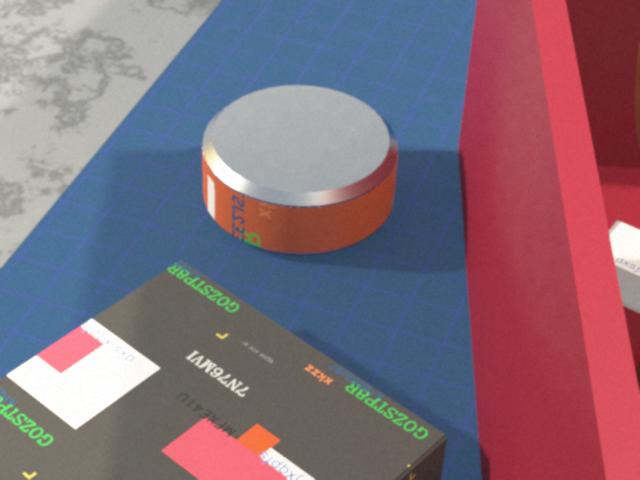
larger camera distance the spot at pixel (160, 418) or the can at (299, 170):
the can at (299, 170)
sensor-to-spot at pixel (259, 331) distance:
54 cm
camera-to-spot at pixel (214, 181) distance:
62 cm
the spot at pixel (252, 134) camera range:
63 cm
